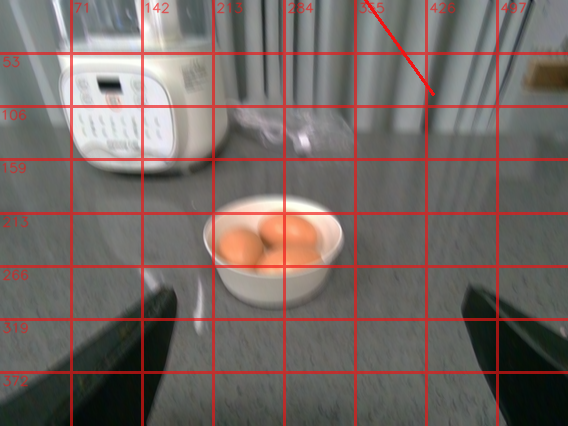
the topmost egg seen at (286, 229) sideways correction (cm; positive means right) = -0.7
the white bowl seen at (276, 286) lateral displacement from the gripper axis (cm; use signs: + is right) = -1.5
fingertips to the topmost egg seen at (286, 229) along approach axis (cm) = 20.1
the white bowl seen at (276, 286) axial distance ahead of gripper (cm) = 13.2
